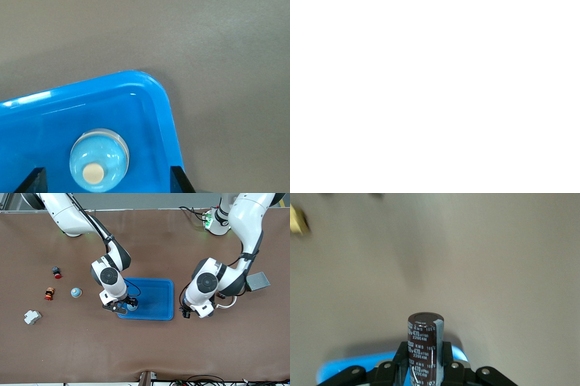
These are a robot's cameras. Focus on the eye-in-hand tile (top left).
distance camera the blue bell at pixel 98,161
approximately 200 mm
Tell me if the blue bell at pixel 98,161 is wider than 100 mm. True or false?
false
